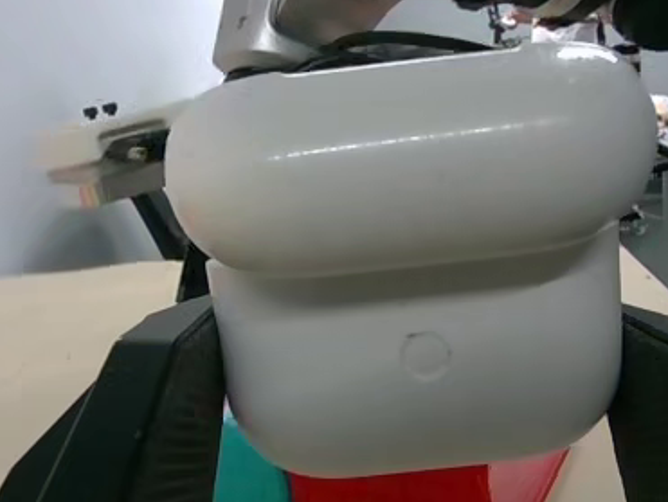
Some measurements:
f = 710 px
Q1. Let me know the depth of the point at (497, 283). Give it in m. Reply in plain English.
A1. The depth of the point at (497, 283) is 0.082 m.

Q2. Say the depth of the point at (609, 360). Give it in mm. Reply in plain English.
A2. The point at (609, 360) sits 84 mm from the camera.

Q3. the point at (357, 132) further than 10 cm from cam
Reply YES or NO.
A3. NO

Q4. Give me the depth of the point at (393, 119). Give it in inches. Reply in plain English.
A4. The camera is separated from the point at (393, 119) by 3.0 in.

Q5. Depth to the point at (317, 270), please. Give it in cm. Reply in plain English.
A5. The point at (317, 270) sits 8.1 cm from the camera.

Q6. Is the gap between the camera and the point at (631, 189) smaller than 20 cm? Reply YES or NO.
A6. YES

